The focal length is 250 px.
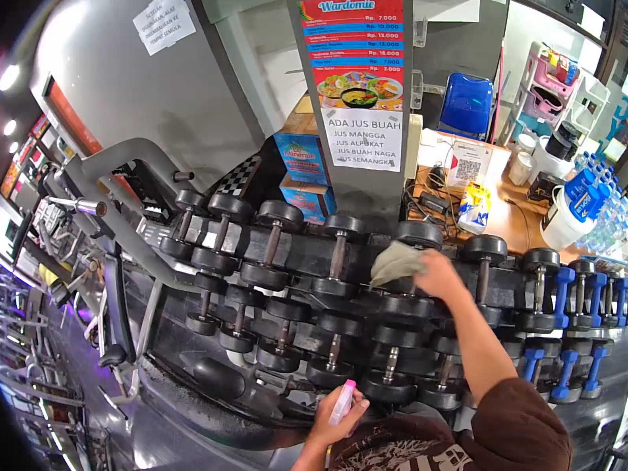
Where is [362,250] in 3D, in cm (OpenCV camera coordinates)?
(14.7, 4.6, 72.8)

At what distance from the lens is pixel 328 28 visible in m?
0.375

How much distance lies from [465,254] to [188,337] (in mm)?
1967

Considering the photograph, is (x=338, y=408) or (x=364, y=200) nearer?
(x=338, y=408)

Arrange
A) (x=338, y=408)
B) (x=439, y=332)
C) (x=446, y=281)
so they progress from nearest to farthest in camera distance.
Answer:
1. (x=338, y=408)
2. (x=446, y=281)
3. (x=439, y=332)

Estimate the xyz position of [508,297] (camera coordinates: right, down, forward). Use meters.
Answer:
(0.578, 0.190, 0.549)

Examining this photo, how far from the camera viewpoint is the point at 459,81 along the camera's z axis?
4.341 ft

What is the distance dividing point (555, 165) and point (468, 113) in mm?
1028

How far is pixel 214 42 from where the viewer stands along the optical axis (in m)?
0.624

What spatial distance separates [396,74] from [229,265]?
752 mm

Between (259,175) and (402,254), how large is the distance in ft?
5.427

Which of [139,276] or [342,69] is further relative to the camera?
[139,276]

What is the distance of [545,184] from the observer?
0.643 metres

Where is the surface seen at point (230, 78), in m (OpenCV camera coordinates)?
(-0.351, -0.612, 0.789)

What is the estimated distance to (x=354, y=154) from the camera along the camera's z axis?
69.8 centimetres

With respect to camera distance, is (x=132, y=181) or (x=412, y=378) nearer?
(x=412, y=378)

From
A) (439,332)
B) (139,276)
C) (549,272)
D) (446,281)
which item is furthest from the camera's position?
(139,276)

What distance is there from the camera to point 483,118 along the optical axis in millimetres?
1391

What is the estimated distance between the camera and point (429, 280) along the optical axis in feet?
1.523

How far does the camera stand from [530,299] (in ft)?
1.673

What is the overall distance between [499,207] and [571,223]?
12.62 inches

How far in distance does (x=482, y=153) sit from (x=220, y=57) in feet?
3.408

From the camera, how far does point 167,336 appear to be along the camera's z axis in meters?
1.704
